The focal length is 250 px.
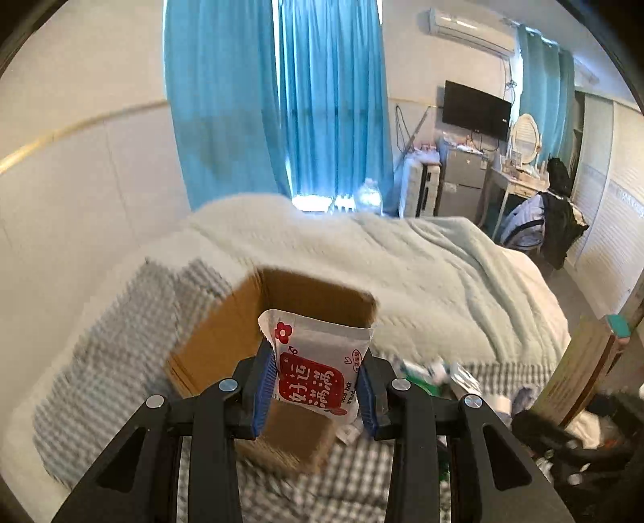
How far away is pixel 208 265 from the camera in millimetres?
525

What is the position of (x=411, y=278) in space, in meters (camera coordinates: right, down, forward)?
(0.254, 0.012, 0.612)

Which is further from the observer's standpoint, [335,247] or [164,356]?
[335,247]

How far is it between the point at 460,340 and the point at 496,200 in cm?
186.7

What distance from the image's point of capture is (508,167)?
1501mm

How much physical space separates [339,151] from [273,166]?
0.648 m

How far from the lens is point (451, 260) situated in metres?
0.639

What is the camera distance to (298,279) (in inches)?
16.73

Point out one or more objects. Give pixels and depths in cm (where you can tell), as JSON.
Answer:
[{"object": "wall television", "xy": [476, 110], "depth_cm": 140.1}, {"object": "round mirror", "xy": [525, 136]}]

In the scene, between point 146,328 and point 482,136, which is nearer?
point 146,328

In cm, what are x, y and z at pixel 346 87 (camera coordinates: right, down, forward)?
(25.4, -148.2, 153.6)

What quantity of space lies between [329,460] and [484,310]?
47.3 centimetres

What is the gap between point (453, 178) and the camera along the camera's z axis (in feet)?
5.260

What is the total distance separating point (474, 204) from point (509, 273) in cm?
150.2

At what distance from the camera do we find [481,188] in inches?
62.54

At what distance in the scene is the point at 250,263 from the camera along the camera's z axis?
2.059ft

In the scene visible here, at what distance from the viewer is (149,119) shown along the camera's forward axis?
559 millimetres

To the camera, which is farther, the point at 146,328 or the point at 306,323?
the point at 146,328
